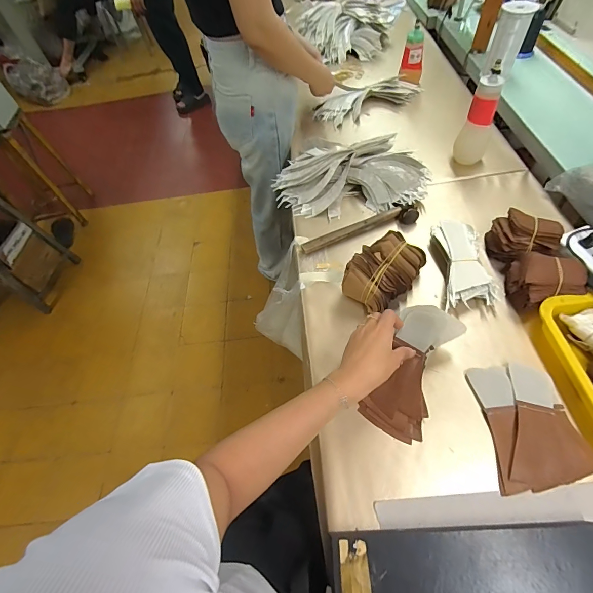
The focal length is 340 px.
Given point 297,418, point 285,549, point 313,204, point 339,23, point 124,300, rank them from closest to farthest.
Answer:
point 297,418, point 285,549, point 313,204, point 339,23, point 124,300

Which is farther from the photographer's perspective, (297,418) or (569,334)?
(569,334)

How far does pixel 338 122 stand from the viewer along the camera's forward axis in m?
0.93

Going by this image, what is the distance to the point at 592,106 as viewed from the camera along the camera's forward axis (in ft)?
2.91

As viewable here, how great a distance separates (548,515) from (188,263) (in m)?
1.59

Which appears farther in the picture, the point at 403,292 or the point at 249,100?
the point at 249,100

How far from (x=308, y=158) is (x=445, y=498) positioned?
0.69 m

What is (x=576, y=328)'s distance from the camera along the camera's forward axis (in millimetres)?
493

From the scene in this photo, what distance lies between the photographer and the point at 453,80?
0.98 metres

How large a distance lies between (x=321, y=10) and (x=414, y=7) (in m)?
0.44

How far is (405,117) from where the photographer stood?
3.018 ft

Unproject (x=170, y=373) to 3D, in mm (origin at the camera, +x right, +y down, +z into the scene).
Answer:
(-501, 308, 1338)

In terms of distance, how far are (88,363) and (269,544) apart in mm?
1229

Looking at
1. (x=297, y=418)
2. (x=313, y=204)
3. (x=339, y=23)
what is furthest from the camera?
(x=339, y=23)

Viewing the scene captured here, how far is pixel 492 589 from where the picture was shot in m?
0.35

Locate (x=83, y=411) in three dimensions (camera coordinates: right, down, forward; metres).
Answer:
(-0.789, 0.425, 1.247)

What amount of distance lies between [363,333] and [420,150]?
61.4 centimetres

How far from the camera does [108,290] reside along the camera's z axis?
1603 mm

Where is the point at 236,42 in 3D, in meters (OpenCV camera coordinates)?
(-0.124, -0.529, 0.698)

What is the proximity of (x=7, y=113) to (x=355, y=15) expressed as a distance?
4.965 ft

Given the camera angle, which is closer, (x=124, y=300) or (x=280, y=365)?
(x=280, y=365)

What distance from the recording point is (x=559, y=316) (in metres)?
0.51

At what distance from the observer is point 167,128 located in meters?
2.39
